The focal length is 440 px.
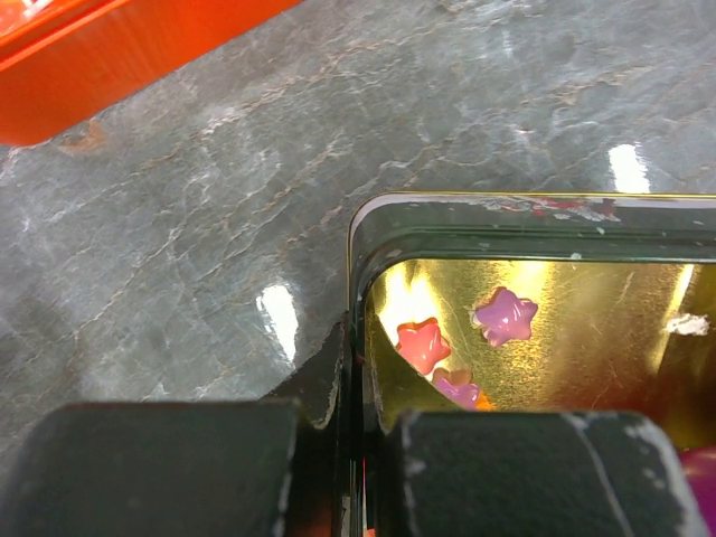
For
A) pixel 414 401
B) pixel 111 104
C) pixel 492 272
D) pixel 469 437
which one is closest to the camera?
pixel 469 437

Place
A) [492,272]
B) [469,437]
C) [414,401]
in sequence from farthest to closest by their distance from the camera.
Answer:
[492,272]
[414,401]
[469,437]

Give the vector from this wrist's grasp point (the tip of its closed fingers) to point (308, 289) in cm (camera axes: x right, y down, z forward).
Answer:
(-2.4, -1.0, 5.2)

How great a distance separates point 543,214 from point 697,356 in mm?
105

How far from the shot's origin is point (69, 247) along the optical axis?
193 mm

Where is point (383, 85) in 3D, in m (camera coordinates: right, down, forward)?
(0.008, -0.083, 0.196)

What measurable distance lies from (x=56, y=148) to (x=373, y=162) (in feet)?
0.455

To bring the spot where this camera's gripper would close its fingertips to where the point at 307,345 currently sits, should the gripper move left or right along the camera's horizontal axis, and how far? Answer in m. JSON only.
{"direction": "left", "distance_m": 0.025}

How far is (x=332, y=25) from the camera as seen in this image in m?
0.192

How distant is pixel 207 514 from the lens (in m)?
0.029

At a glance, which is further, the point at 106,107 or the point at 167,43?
the point at 106,107

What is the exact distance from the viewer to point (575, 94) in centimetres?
20.1

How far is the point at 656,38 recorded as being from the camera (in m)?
0.202

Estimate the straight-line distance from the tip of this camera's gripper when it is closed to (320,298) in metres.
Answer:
0.056

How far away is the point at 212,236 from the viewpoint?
0.197 m

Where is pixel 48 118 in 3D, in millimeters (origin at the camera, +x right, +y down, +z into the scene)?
(-127, -61, 174)

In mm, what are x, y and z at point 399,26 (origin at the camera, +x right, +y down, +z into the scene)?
(16, -109, 194)

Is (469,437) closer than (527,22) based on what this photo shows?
Yes

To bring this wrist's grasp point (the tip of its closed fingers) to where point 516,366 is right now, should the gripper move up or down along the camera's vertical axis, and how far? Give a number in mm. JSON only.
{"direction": "down", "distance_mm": 18}

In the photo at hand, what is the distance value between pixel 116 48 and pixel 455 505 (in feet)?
0.608

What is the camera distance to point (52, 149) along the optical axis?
7.44 inches

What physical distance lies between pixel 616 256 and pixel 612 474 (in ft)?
0.328

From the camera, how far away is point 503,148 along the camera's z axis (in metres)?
0.201

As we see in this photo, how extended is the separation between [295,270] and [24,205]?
0.122 m

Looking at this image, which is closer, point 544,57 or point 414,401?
point 414,401

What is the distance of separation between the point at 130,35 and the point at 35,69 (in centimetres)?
3.3

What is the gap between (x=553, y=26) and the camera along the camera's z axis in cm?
19.8
